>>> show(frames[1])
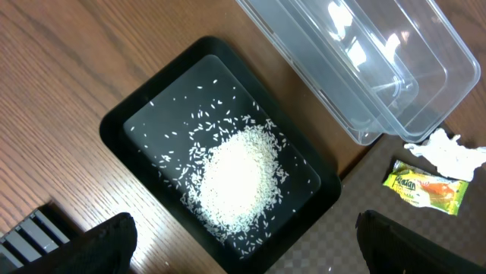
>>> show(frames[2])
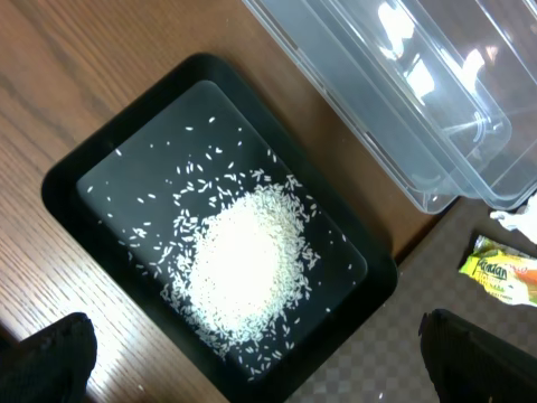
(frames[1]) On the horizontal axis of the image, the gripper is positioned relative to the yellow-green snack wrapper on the left.
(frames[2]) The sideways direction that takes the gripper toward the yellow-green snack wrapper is right.
